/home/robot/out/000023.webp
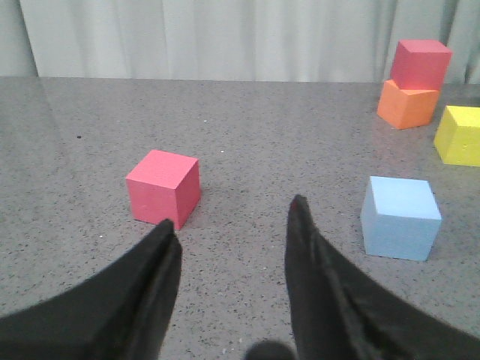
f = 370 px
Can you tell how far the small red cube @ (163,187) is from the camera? 38.7 cm
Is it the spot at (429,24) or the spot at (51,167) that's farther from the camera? The spot at (429,24)
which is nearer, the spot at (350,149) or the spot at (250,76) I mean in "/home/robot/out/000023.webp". The spot at (350,149)
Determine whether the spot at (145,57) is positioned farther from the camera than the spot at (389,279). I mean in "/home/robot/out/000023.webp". Yes
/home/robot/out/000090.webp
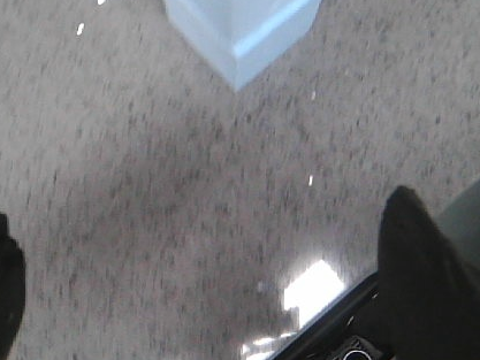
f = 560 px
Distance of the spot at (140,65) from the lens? 32.6 cm
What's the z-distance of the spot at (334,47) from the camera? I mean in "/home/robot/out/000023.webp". 72.5 cm
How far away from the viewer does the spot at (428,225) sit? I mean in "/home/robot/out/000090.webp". 9.6 cm
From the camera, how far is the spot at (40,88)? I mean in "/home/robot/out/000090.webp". 32.2 cm
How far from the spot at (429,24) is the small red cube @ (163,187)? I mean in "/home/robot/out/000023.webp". 59.3 cm
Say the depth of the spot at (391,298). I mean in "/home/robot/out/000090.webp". 10.5 cm
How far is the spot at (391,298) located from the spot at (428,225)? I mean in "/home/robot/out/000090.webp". 1.7 cm
